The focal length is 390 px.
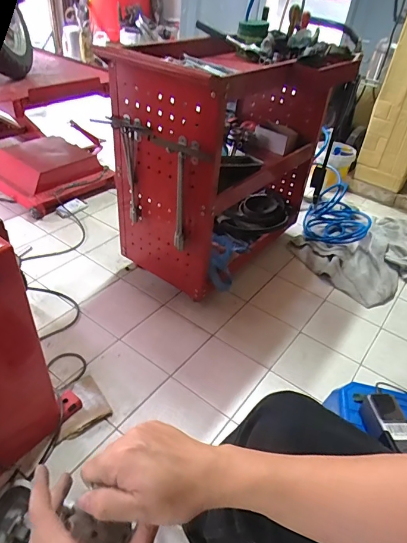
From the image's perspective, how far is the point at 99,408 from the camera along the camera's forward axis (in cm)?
100.1

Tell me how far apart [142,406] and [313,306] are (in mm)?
717

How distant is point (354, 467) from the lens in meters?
0.324

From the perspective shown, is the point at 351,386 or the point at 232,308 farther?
the point at 232,308

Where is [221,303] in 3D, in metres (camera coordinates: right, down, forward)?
(0.060, 0.110, 1.330)

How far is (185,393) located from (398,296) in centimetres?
94.3

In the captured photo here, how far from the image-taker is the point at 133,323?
124.9 centimetres

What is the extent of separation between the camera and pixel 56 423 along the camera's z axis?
0.939 metres

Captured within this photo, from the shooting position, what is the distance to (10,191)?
176.8 cm

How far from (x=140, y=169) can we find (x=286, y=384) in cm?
73.6

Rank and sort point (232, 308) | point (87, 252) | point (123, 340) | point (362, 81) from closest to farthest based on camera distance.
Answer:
1. point (123, 340)
2. point (232, 308)
3. point (87, 252)
4. point (362, 81)

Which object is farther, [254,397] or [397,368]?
[397,368]

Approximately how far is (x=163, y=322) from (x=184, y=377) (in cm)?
22.9

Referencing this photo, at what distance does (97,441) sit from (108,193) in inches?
49.76

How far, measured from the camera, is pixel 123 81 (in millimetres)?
1025

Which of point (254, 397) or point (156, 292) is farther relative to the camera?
point (156, 292)

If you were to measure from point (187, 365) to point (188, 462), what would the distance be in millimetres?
818

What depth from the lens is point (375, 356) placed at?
1232 mm

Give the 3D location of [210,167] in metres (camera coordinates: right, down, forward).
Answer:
(0.019, -0.261, 0.981)

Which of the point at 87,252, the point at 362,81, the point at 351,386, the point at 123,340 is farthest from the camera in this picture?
the point at 362,81

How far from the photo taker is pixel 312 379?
3.661 feet

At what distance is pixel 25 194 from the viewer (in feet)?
5.631

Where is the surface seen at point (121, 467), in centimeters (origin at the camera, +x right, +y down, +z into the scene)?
(-6.3, 14.9, 29.9)
